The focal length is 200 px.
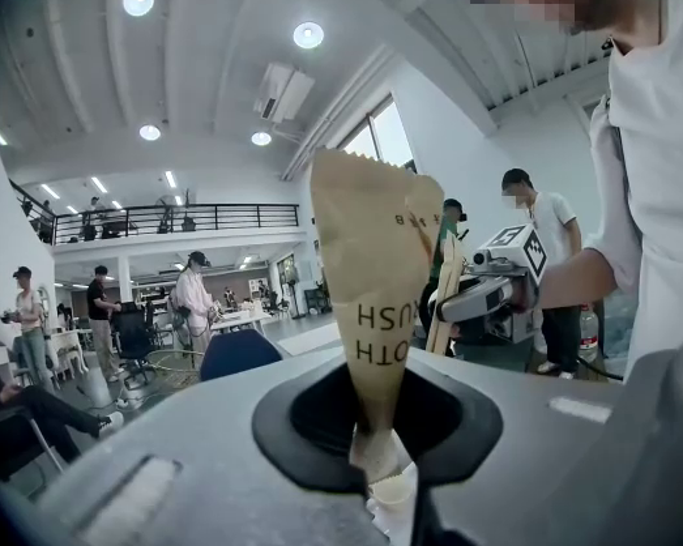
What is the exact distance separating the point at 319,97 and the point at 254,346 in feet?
18.329

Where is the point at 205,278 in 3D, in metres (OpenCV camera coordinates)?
(-5.138, 0.326, 6.851)

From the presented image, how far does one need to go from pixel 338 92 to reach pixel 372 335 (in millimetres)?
5172

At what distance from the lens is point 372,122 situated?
3.594m

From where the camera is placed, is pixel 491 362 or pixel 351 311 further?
pixel 491 362

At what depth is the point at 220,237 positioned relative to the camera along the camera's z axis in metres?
5.038

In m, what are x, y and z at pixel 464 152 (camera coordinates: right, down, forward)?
(1.622, -1.597, 2.016)

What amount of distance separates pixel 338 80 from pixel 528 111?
4188mm

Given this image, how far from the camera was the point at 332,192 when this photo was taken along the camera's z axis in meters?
0.058

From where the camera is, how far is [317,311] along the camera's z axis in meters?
6.050

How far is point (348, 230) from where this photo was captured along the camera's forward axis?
59mm

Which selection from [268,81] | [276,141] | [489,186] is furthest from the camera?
[276,141]

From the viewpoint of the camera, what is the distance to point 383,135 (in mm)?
3488

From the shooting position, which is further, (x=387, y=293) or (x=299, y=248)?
(x=299, y=248)

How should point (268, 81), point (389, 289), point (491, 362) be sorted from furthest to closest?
1. point (268, 81)
2. point (491, 362)
3. point (389, 289)

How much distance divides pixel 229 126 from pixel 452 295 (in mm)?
6951

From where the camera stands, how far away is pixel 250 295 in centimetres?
766.8

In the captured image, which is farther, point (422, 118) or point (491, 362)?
point (422, 118)

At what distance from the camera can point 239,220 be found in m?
5.554

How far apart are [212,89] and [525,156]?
6532 mm

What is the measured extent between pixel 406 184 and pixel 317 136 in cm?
582.2

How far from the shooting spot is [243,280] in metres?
7.562

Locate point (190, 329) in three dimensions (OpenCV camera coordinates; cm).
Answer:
(-164.4, 64.7, 189.1)
